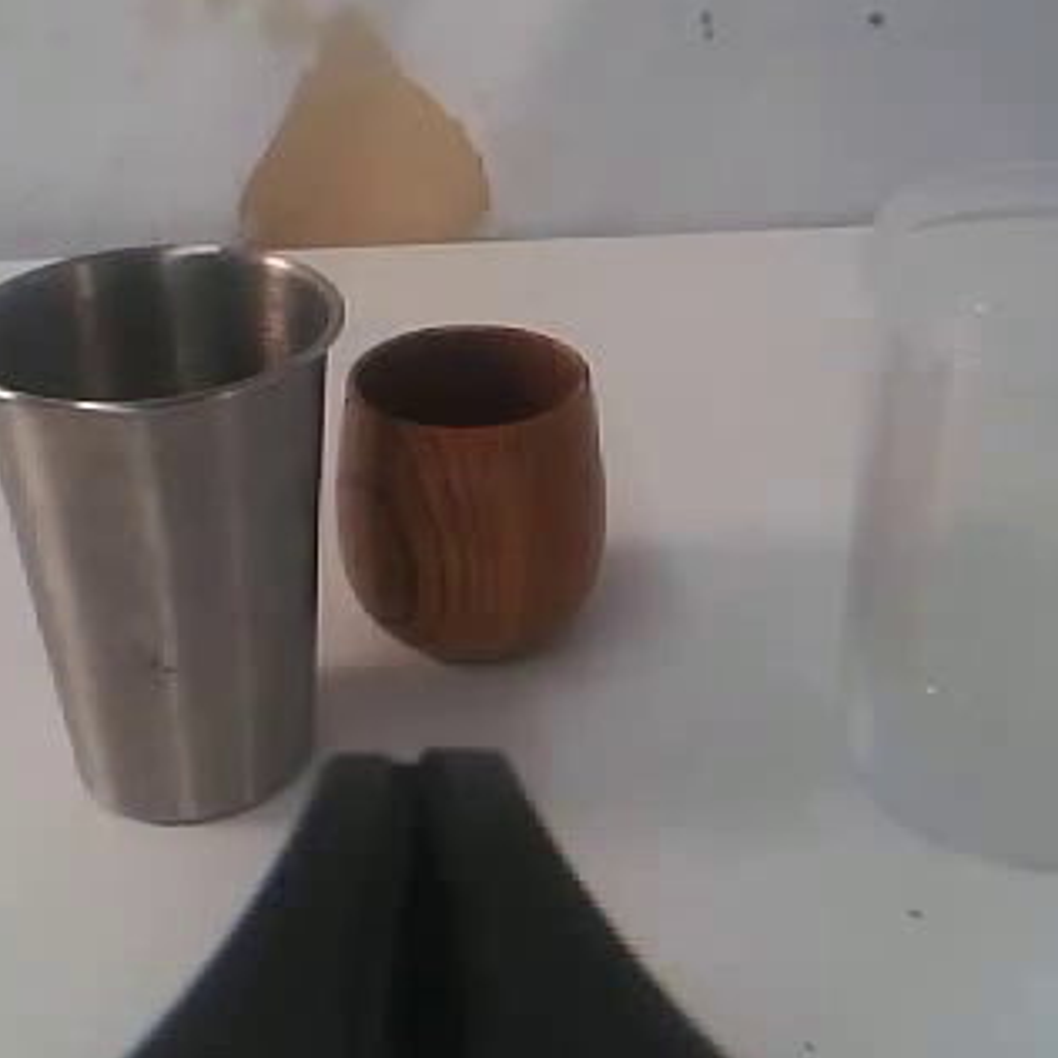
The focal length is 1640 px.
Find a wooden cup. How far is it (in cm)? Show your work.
Pixel: (470, 443)
Edge pixels: (472, 326), (472, 661)
Apparent size = 661 - 326 = 335 px
Actual size: about 9.4 cm
Distance = focal length * actual size / apparent size = 1640 * 9.4 / 335 = 46.0 cm
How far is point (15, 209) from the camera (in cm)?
74.9
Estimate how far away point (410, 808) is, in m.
0.10
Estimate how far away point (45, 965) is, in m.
0.37
